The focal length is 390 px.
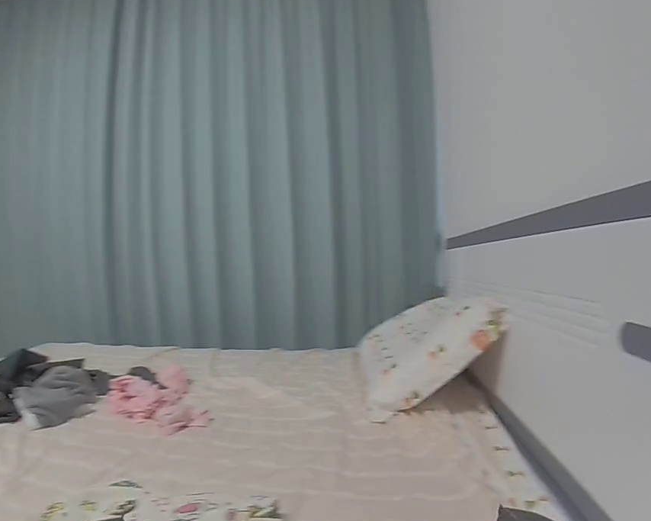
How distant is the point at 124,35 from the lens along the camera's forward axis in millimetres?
2037

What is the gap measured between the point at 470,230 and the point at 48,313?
233.9 centimetres

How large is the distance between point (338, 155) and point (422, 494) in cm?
167.7

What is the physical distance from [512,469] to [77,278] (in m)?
2.309

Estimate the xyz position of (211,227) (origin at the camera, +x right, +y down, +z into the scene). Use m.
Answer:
(-0.582, -0.176, 1.994)

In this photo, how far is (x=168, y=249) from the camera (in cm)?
201.0

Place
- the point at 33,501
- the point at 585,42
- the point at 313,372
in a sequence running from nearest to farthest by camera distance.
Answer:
the point at 33,501
the point at 585,42
the point at 313,372

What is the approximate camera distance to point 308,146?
1.965m

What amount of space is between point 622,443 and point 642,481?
2.46 inches

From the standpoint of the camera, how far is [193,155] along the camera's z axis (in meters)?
2.005

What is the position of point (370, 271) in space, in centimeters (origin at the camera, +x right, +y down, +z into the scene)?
(22.5, 5.5, 195.7)

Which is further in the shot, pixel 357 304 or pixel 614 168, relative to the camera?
pixel 357 304

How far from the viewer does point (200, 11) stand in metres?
2.024

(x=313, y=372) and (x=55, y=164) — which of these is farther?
(x=55, y=164)

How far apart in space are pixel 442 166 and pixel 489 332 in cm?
106.3

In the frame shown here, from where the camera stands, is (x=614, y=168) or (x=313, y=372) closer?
(x=614, y=168)

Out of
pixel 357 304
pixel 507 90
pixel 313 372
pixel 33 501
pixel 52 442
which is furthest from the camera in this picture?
pixel 357 304

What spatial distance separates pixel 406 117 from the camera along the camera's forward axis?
193.9 cm

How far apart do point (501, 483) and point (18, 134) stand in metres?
2.986

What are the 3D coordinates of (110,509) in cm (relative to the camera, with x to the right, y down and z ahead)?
(-28.4, 31.9, 40.8)

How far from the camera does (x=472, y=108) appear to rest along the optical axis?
1246 millimetres

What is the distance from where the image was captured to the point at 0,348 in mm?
2095

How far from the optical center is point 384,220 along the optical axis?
195.1 centimetres
